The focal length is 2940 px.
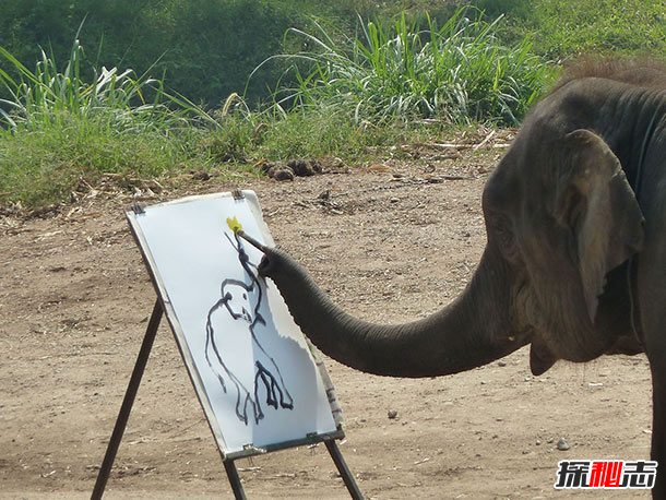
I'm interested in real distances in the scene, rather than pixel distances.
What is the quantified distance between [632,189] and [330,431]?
9.02 feet

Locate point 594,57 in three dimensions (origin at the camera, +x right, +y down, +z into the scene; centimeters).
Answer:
(82, -60, 916)

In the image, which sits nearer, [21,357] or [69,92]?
[21,357]

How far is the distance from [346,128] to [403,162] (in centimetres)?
94

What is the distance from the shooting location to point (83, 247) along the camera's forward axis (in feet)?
63.4

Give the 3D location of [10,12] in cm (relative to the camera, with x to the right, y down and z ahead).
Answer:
(-371, -273, 3378)

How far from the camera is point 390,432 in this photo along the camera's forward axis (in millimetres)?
13488

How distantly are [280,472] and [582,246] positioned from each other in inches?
195

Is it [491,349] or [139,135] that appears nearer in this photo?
[491,349]

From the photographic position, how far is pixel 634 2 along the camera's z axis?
34459 mm

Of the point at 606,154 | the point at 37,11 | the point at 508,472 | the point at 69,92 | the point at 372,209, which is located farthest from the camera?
the point at 37,11

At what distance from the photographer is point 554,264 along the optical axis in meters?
8.56

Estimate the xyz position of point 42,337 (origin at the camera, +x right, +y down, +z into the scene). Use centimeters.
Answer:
(-168, 51, 1697)

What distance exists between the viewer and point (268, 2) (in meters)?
34.6

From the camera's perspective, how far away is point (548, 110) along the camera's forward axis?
8.65 metres

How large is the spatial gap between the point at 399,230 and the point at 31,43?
14548 millimetres

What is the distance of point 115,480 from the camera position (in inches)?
508

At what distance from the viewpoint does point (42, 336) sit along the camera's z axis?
17.0 metres

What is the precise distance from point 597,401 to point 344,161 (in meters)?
8.54

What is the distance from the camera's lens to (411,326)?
9.40 meters

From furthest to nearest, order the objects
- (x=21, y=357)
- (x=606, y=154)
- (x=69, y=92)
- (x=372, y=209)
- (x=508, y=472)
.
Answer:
(x=69, y=92)
(x=372, y=209)
(x=21, y=357)
(x=508, y=472)
(x=606, y=154)

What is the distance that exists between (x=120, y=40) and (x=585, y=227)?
1010 inches

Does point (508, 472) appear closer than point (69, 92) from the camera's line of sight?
Yes
